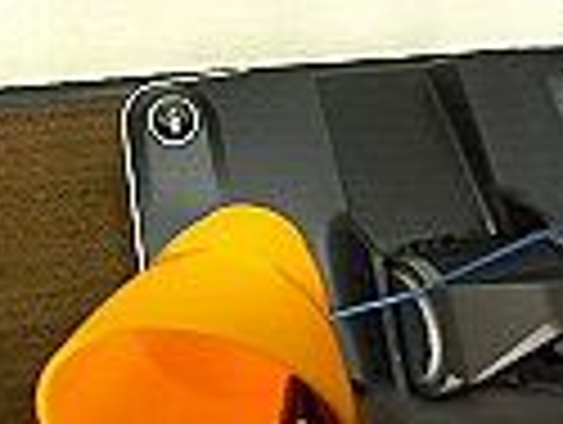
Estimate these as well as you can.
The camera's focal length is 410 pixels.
> Report the depth value at the orange bowl at (209, 331). No need to be exact. Say it as you would aloud.
nine centimetres
> Report the depth value at the spot at (290, 33). No need to be exact. Say it as you would aloud.
seventy-seven centimetres
> Report the depth value at the spot at (173, 133). No need to be exact. Say it as you would aloud.
forty-three centimetres
> Report the depth value at the spot at (412, 263). No need to be exact. Say it as you would aloud.
thirty-eight centimetres
> Report the depth value at the spot at (218, 268). No need to be exact. Say it as you would aloud.
twelve centimetres
> Report the depth value at the spot at (520, 74). No need to be exact. Say it as you would aloud.
fifty-five centimetres
> How far is the spot at (524, 372) from me, looking through this camera? No need to be exact. Say it as you would aloud.
thirty-two centimetres
